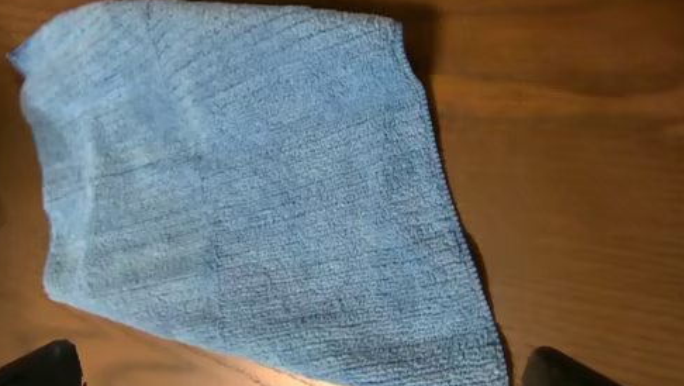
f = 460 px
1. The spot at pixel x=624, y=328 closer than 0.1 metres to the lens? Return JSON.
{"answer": false}
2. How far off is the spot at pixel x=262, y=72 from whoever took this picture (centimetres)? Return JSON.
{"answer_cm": 24.8}
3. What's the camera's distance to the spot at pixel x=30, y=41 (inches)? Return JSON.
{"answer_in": 13.0}
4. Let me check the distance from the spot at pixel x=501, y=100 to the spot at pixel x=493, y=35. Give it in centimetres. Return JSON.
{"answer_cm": 3.0}
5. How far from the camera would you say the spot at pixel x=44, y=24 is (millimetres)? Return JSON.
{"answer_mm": 323}
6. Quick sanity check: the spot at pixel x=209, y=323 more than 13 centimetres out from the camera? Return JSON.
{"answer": true}
